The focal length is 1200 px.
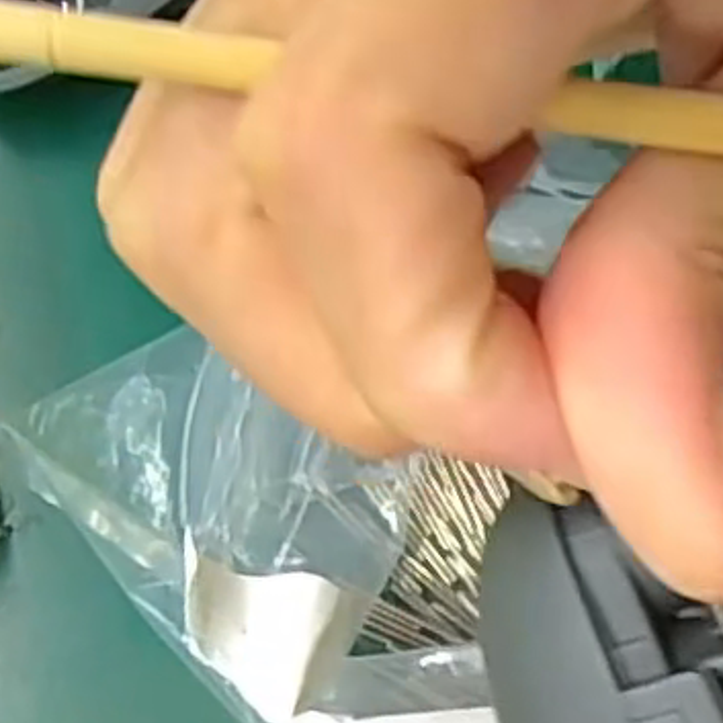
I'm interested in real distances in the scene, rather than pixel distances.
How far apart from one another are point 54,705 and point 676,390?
0.17 m

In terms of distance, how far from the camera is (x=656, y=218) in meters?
0.10

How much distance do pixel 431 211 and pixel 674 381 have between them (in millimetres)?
23

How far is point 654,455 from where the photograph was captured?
9.3cm

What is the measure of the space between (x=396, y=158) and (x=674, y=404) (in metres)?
0.03

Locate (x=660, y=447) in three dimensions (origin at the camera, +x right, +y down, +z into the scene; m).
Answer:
(0.023, 0.006, 0.093)

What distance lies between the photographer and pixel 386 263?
9.2cm

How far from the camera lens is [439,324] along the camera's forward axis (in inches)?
3.76

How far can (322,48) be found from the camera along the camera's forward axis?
0.09 meters

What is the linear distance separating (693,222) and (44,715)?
0.570ft

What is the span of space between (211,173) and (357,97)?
0.067 ft

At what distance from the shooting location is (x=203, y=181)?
0.340 ft

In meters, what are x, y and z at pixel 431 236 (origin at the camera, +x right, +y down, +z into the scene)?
(0.005, -0.010, 0.092)

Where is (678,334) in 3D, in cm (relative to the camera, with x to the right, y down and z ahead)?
(2.5, -0.2, 9.7)

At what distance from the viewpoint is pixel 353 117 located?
0.09 m

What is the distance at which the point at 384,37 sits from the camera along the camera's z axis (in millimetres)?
88

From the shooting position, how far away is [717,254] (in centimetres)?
10.4

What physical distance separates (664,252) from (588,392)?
0.01m
